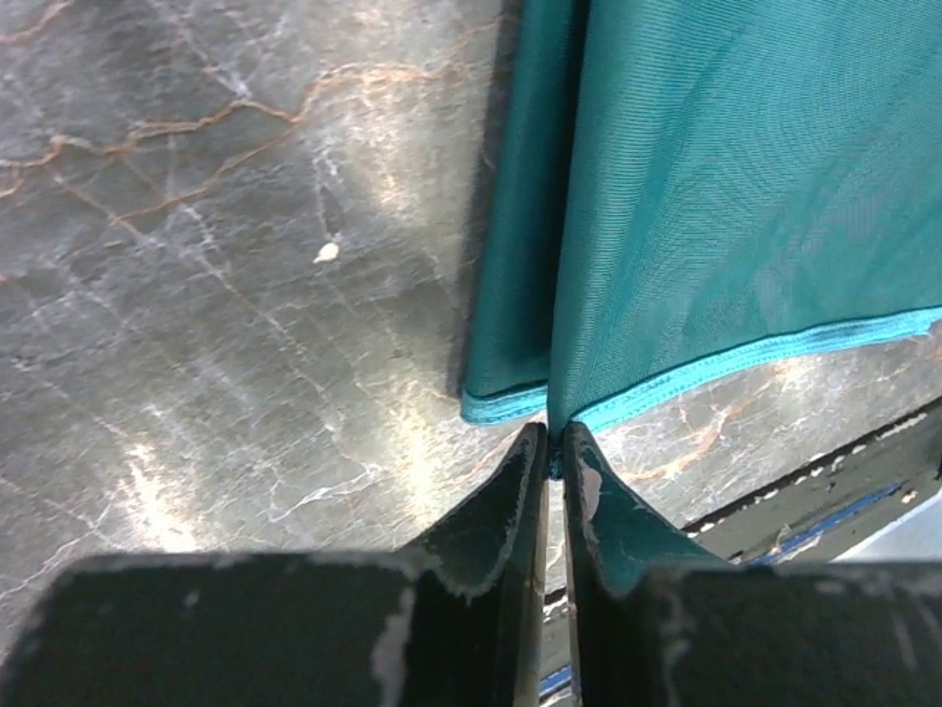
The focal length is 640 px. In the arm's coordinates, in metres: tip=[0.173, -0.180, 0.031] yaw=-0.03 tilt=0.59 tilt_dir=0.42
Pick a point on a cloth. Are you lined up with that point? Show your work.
Cloth: pixel (770, 158)
Going straight down, the gripper lands at: (510, 385)
Error right in the image ≈ 0.083 m
Error up in the image ≈ 0.044 m
Image right, in the arm's axes = (cos(yaw), sin(yaw)) = (cos(-0.03), sin(-0.03)) = (1.000, -0.030)
Image up, in the arm's axes = (-sin(yaw), cos(yaw)) = (0.030, 1.000)
Move = error right * image right + error up * image up = 0.083 * (1.000, -0.030) + 0.044 * (0.030, 1.000) = (0.084, 0.042) m
Target = tip + move = (0.173, -0.180) + (0.084, 0.042) = (0.257, -0.138) m
Distance to move = sqrt(0.084^2 + 0.042^2) = 0.094 m
Lined up (within 0.02 m)? 0.094 >= 0.02, so no
